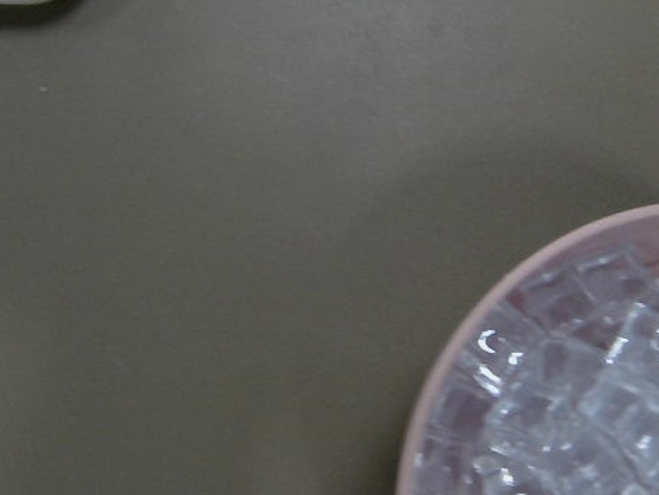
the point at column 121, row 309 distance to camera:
291 mm
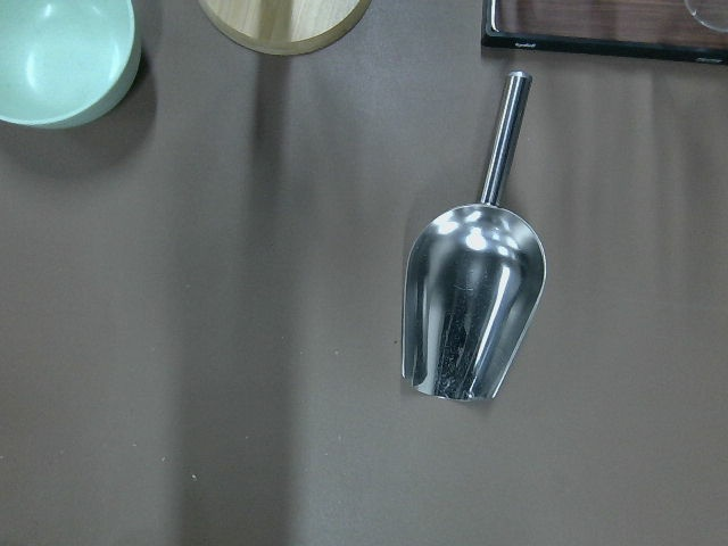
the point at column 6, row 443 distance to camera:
397 mm
